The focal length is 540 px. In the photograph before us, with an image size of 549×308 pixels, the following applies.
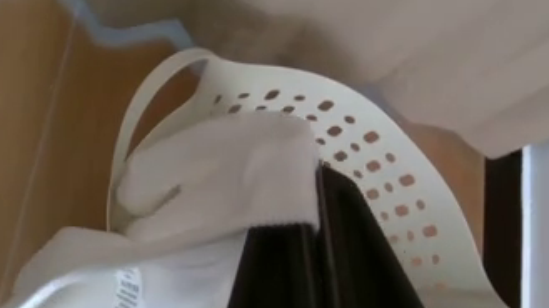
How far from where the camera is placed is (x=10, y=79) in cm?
77.1

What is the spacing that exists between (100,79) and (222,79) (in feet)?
1.08

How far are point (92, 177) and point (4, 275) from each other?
0.18 m

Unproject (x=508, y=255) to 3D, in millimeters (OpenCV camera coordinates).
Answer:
(438, 191, 1000)

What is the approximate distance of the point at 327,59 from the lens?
0.92 meters

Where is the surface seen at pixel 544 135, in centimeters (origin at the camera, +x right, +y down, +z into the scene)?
(48.5, -3.1, 97.9)

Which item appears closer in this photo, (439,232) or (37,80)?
(439,232)

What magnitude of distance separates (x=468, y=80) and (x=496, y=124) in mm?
154

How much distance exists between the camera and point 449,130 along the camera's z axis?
1.08 meters

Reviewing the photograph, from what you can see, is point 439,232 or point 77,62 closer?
point 439,232

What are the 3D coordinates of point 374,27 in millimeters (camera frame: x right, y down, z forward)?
(147, -183, 813)

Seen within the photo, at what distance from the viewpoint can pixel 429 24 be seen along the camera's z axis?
0.79 m

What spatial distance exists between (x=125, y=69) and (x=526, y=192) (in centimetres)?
76.0

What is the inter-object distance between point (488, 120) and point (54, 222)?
2.505ft

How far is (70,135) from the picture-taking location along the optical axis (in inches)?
30.81

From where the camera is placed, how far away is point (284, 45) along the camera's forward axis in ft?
2.92

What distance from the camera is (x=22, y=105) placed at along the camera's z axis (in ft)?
2.51

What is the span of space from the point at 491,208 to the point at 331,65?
1.456 ft

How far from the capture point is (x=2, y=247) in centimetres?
70.1

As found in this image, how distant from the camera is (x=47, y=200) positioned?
0.74m
